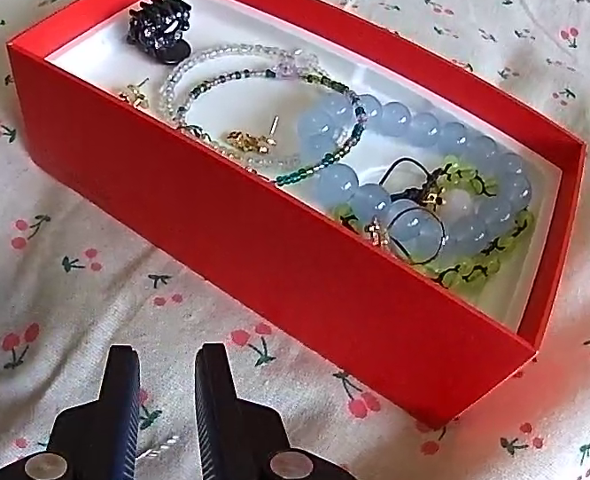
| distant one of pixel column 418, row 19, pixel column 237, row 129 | pixel column 418, row 19 |
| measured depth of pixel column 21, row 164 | 19.0 centimetres |
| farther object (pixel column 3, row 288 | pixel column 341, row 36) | pixel column 341, row 36 |
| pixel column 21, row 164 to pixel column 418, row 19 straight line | 22.0 centimetres |
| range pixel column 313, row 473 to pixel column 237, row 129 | 11.9 centimetres |
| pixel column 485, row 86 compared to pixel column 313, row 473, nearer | pixel column 313, row 473 |
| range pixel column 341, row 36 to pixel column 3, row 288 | 15.2 centimetres |
